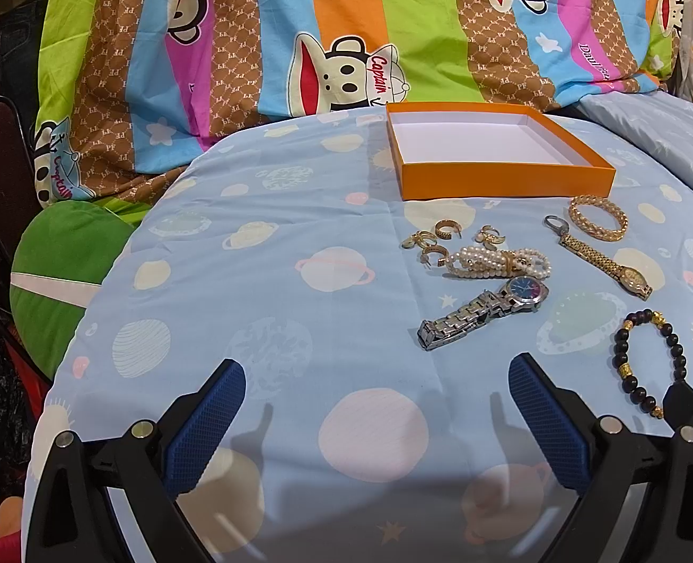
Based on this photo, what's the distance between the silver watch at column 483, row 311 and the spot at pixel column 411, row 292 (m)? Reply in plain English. 0.044 meters or so.
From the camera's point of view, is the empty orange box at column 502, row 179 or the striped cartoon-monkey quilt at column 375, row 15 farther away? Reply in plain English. The striped cartoon-monkey quilt, it's more distant.
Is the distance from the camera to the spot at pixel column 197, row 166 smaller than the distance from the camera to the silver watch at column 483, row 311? No.
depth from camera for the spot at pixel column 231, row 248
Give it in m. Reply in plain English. That's 0.236 meters.
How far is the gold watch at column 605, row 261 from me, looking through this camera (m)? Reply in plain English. Roughly 0.172 meters.
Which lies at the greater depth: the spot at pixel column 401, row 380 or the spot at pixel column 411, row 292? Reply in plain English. The spot at pixel column 411, row 292, it's more distant.
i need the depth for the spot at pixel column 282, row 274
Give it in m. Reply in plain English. 0.209 meters from the camera.
